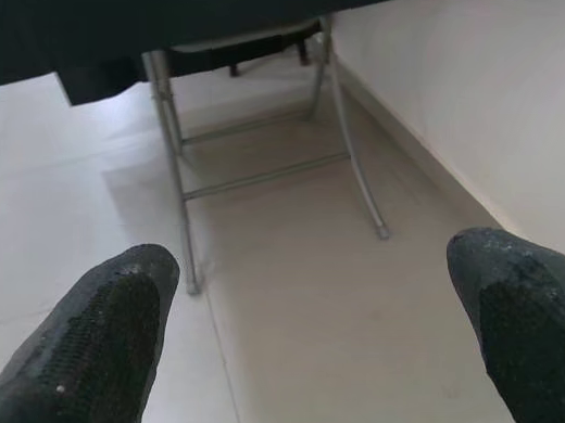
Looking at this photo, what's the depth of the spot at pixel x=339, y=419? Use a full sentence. Along the camera's viewing axis, the spot at pixel x=339, y=419 is 0.817 m out.
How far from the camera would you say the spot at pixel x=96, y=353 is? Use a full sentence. The camera sees the spot at pixel x=96, y=353 at a depth of 0.066 m.
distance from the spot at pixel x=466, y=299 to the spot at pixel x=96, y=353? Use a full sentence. Measured in 3D, the distance from the spot at pixel x=466, y=299 to the spot at pixel x=96, y=353 is 0.069 m.
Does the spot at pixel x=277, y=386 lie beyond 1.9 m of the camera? no
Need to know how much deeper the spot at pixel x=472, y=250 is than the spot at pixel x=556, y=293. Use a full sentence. Relative to the spot at pixel x=556, y=293, the spot at pixel x=472, y=250 is further back by 0.021 m.
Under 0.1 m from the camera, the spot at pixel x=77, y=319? yes
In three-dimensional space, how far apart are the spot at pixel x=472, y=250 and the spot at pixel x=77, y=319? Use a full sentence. The straight-line distance between the spot at pixel x=472, y=250 and the spot at pixel x=77, y=319 is 0.075 m.
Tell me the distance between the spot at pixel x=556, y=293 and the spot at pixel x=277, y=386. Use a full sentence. As the crow flies, the spot at pixel x=556, y=293 to the spot at pixel x=277, y=386 is 0.860 m.
